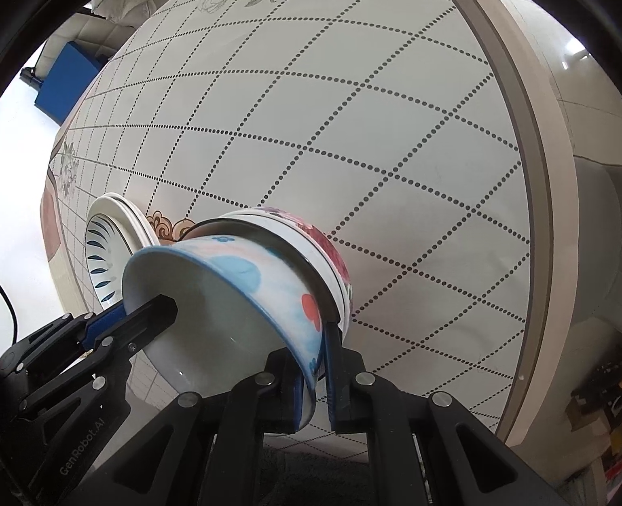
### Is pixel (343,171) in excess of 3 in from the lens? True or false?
True.

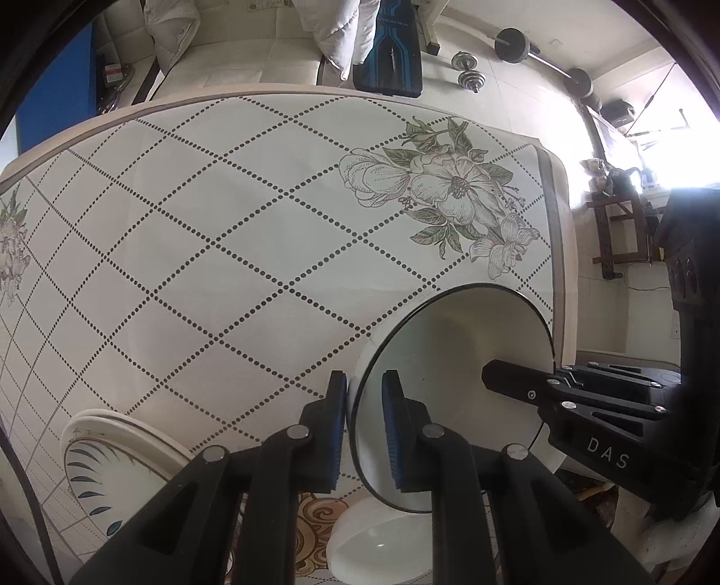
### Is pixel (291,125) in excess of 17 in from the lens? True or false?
False.

